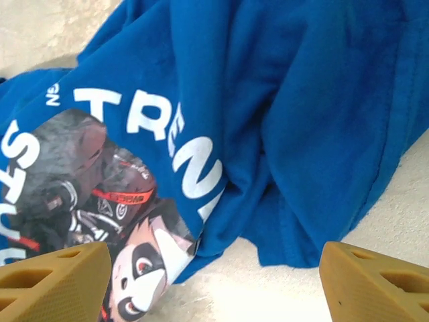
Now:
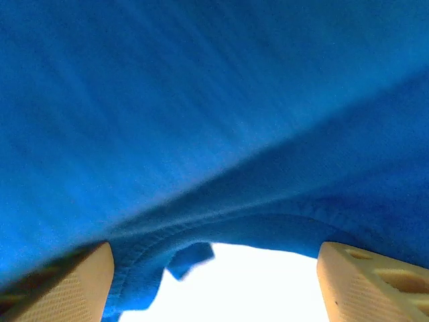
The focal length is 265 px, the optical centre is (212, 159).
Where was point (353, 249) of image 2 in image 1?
on the gripper
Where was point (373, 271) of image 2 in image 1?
on the gripper
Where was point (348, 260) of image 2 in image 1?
on the gripper
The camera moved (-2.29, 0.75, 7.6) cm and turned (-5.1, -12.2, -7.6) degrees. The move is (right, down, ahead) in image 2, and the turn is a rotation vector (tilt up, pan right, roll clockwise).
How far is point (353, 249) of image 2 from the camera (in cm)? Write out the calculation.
In image 1: it moves with the camera, so can't triangulate
Depth by eye ≈ 8.3 cm
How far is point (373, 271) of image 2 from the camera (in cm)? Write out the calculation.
In image 1: it moves with the camera, so can't triangulate
Depth by eye ≈ 7.0 cm
